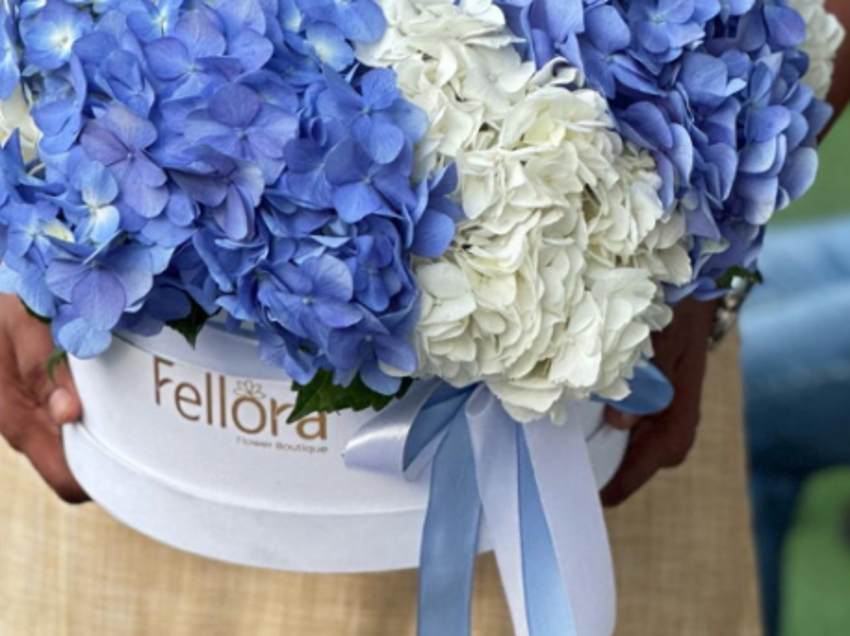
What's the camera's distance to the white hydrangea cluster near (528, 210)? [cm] 99.5 cm, roughly.
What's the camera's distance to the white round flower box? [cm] 108.8 cm, roughly.
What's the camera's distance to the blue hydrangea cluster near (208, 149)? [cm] 97.6 cm, roughly.
